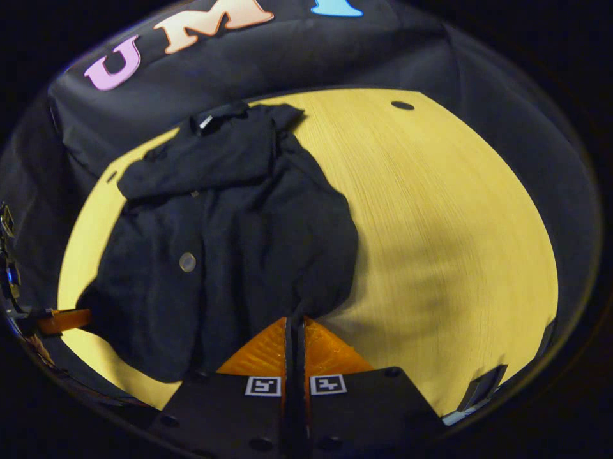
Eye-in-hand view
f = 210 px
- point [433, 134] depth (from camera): 29.4 cm
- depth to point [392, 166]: 25.1 cm
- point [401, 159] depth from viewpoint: 25.7 cm
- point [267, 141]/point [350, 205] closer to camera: Point [350, 205]
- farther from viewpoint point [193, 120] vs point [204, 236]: Point [193, 120]
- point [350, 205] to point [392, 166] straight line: 9.7 cm
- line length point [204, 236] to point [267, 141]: 17.7 cm
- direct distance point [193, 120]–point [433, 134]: 55.1 cm
